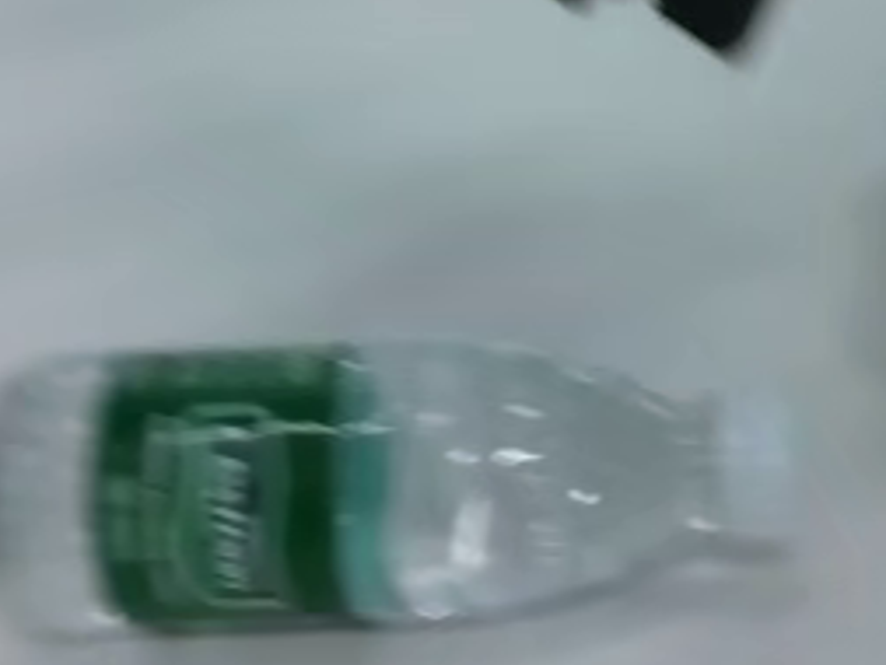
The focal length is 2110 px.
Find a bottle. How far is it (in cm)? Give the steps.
Position in the image: (341, 488)
Edge pixels: (364, 348), (376, 628)
Size in pixels = √((376 - 364)² + (628 - 348)²) = 280 px
Actual size ≈ 5.9 cm
Depth = focal length · actual size / size in pixels = 2110 · 5.9 / 280 = 44.5 cm
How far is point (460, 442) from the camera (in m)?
0.450
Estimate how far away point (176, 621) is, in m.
0.455
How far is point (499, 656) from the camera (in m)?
0.461
